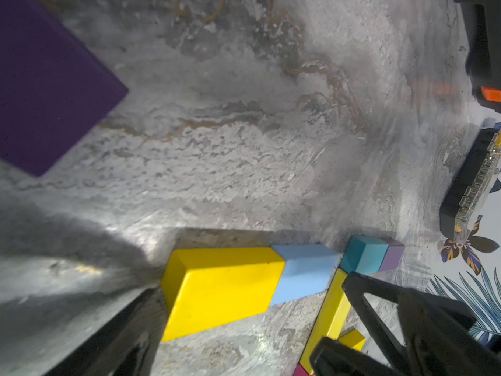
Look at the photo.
- How much distance separates the camera from the teal block at (366, 249), in cm?
= 21.6
- Could you tell me how far to the left or right the teal block at (366, 249) is from the fingers, in cm? Positive means right.
= 7.4
- I need to know whether the small purple block at (396, 249) is less than 30 cm from the hand's fingertips.
= yep
- Give the lateral move that would center the gripper on the small yellow block at (354, 337). In cm, please. Positive means right.
= 8.7
